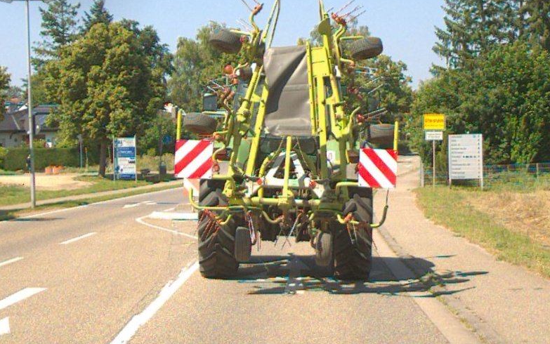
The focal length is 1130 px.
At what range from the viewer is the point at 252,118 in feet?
43.5

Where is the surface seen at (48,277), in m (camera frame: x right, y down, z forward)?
(-3.03, 1.34, 15.15)

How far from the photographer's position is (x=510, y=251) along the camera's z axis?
17770 mm

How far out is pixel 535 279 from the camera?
14267 millimetres

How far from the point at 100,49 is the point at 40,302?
61962mm

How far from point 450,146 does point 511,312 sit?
3670 cm

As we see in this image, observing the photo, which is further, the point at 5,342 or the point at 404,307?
the point at 404,307

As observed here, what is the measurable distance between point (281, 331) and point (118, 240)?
38.8ft

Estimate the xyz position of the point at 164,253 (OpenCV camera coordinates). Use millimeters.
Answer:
(-1846, 1297, 18836)

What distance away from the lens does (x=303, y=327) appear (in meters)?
10.8

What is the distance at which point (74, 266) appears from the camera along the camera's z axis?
1685 cm

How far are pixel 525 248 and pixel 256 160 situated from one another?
6705 mm

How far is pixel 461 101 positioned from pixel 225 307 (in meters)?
43.3

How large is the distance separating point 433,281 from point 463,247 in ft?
15.6

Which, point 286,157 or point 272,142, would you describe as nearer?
point 286,157

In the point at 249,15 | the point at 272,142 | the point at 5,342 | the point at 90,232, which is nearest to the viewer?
the point at 5,342

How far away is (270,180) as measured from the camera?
1307 cm

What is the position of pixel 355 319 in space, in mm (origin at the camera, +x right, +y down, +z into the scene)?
(803, 1397, 11316)

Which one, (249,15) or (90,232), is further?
(90,232)

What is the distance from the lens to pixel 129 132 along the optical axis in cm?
7208

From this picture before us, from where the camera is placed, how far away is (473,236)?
21340 millimetres

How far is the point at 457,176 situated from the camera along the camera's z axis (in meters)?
47.8

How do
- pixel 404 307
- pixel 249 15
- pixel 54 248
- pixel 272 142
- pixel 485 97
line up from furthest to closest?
pixel 485 97, pixel 54 248, pixel 272 142, pixel 249 15, pixel 404 307
